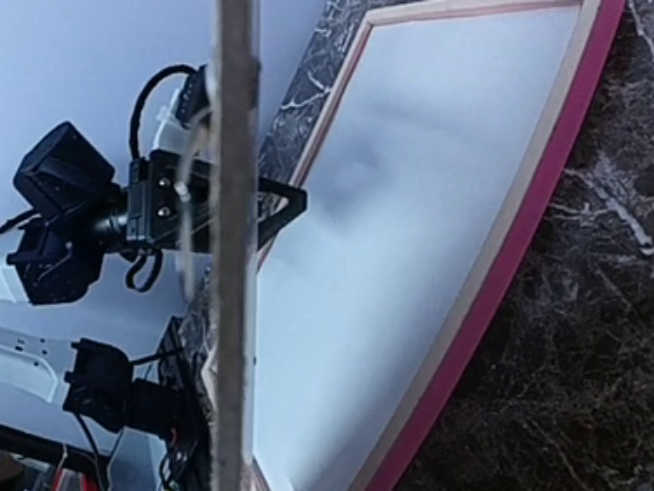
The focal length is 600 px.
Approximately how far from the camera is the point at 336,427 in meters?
0.421

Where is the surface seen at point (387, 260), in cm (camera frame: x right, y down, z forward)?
(4.5, 1.1, 45.0)

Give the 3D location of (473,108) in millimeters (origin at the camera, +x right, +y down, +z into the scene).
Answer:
(107, -97, 415)

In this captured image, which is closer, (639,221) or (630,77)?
(639,221)

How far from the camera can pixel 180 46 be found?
77.3 cm

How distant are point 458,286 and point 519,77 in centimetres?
14.4

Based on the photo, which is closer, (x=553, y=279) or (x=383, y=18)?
(x=553, y=279)

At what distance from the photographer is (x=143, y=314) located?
0.866 meters

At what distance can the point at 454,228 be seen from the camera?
1.288ft

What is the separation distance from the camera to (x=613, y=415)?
9.57 inches

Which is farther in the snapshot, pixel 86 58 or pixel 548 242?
pixel 86 58

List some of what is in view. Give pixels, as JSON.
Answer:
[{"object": "board", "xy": [235, 185]}]

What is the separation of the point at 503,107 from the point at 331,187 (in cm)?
22.6

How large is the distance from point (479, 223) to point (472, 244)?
0.046 ft

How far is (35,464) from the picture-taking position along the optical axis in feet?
4.355

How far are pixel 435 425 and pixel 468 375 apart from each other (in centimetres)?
3.6

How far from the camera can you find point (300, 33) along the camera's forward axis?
814mm

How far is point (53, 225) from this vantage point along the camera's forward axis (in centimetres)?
47.2
